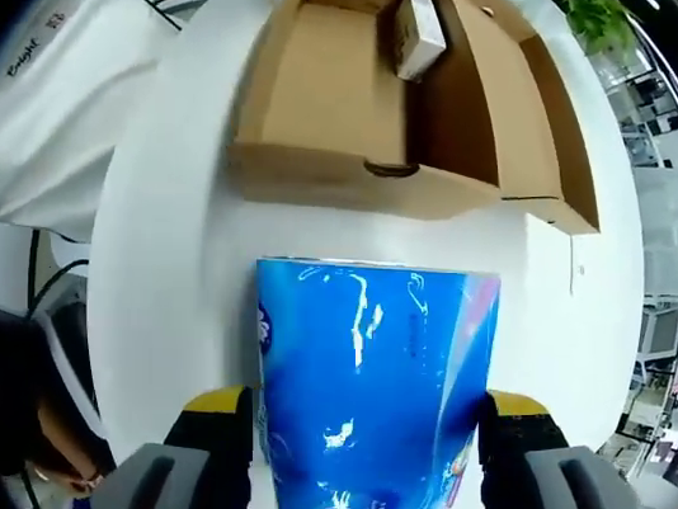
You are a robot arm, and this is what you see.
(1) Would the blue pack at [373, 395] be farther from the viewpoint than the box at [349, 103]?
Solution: no
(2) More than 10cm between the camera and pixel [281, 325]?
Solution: no
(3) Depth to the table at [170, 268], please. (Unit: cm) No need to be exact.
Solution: 18cm
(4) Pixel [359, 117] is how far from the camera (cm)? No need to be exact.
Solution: 22cm
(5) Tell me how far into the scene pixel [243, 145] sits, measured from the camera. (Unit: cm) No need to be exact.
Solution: 11cm
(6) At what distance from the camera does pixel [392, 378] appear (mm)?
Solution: 80mm
